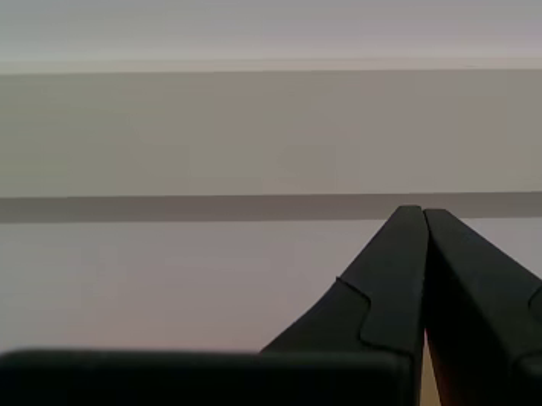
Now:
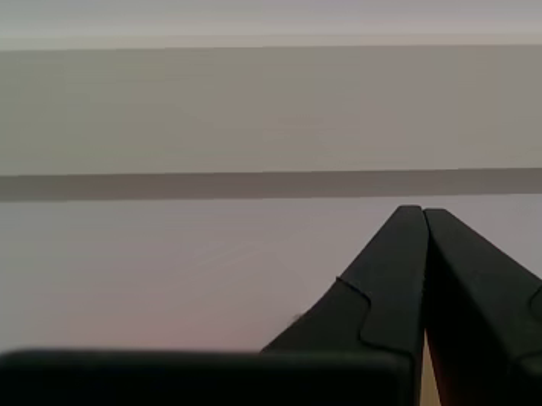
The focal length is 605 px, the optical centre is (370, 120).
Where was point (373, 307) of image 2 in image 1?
on the gripper
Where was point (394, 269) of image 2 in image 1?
on the gripper
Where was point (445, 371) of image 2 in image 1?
on the gripper
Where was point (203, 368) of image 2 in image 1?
on the gripper
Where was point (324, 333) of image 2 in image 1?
on the gripper
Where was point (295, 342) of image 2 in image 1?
on the gripper
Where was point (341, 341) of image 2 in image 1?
on the gripper
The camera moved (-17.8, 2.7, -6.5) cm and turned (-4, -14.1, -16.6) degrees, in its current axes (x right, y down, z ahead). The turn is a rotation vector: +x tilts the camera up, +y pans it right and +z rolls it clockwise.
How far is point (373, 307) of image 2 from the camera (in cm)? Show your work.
In image 1: it moves with the camera, so can't triangulate
Depth ≈ 6.7 cm
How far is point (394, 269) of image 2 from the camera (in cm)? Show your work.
In image 1: it moves with the camera, so can't triangulate
Depth ≈ 7.8 cm
